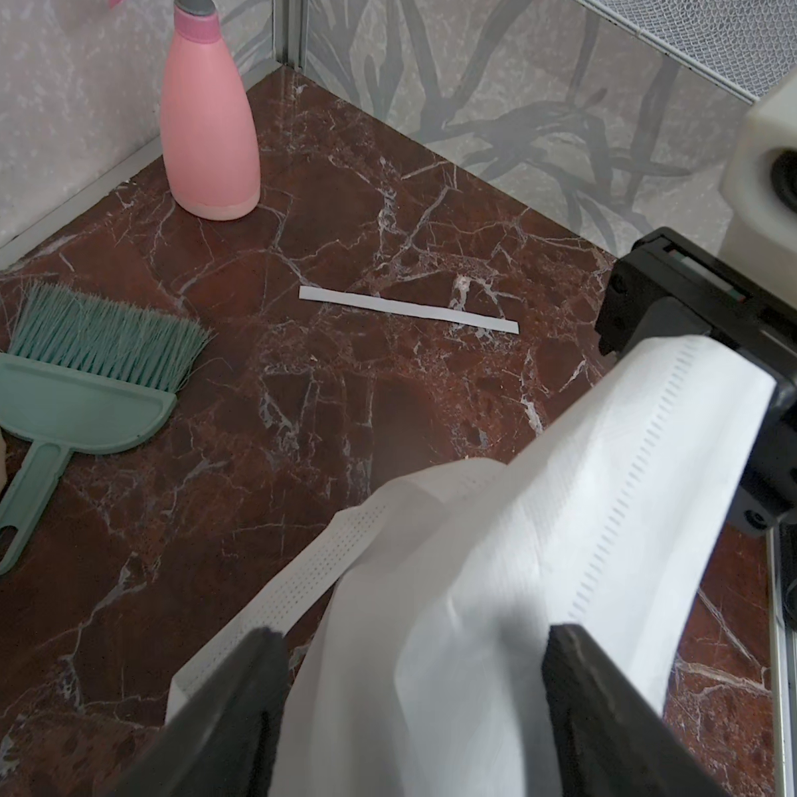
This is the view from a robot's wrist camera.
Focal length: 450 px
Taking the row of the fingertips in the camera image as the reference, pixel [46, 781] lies below it.
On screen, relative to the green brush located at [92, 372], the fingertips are lower.
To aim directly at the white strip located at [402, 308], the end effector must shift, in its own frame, down.
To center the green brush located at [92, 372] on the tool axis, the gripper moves 0.239 m left and 0.046 m down.
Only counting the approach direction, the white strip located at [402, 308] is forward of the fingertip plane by 0.376 m.
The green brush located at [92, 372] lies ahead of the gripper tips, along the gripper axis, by 0.240 m.
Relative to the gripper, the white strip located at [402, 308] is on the left.
